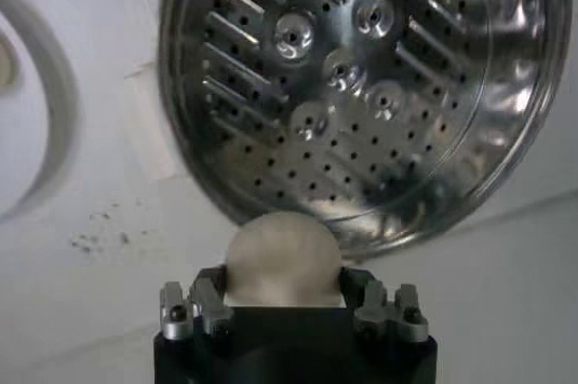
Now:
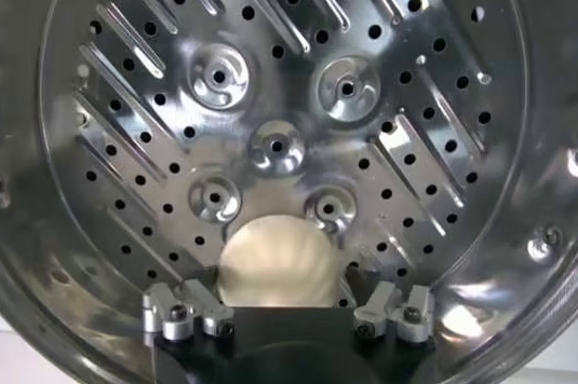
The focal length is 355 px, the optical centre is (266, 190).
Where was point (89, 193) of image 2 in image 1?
[226, 149]
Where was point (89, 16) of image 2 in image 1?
[203, 27]
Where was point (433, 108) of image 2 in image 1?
[430, 8]
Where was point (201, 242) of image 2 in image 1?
[308, 156]
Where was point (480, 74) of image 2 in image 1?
out of view
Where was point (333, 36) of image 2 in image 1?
out of view
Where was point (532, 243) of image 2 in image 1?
[518, 66]
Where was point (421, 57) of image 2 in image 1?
out of view
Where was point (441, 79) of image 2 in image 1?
out of view
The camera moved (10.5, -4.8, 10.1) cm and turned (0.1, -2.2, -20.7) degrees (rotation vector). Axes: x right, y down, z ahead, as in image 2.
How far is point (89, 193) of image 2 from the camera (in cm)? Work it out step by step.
Match in image 1: (226, 149)
Lens distortion: small
With the camera's turn undone = (226, 149) rotated by (-0.1, 2.2, 20.7) degrees = (256, 141)
Parallax in x = 256 - 89 = 167 px
Pixels from centre = 256 - 266 = -10 px
Depth = (focal length * move right - pixels from centre * move ahead) / parallax = (355 * 10.5 - (-10) * 10.1) / 167 = (3727.5 - (-101)) / 167 = 3828.5 / 167 = 22.9 cm
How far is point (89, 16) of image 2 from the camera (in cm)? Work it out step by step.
Match in image 1: (203, 27)
Lens distortion: small
With the camera's turn undone = (203, 27) rotated by (-0.1, 2.2, 20.7) degrees = (278, 19)
Parallax in x = 278 - 89 = 189 px
Pixels from centre = 278 - 266 = 12 px
Depth = (focal length * move right - pixels from centre * move ahead) / parallax = (355 * 10.5 - 12 * 10.1) / 189 = (3727.5 - 121.2) / 189 = 3606.3 / 189 = 19.1 cm
